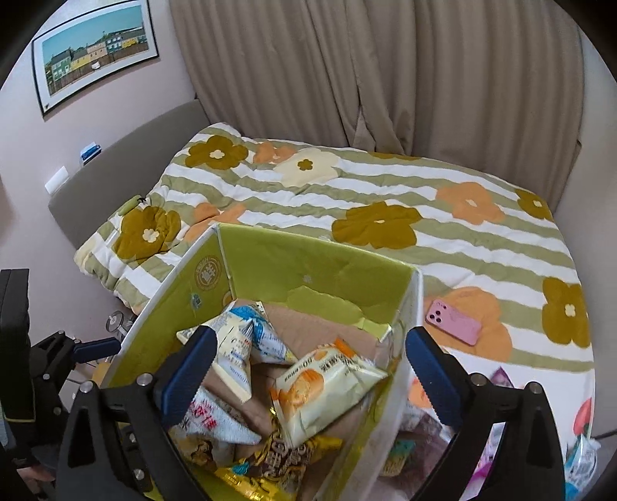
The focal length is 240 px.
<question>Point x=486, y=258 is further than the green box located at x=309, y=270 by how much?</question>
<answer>27.8 centimetres</answer>
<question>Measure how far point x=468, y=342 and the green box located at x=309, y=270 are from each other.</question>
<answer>42.4 centimetres</answer>
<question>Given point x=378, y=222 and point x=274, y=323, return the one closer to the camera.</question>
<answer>Point x=274, y=323</answer>
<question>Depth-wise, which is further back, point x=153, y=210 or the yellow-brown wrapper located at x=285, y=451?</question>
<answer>Point x=153, y=210</answer>
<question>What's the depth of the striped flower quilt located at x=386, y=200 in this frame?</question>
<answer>74.2 centimetres</answer>
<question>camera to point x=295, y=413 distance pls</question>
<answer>17.9 centimetres</answer>
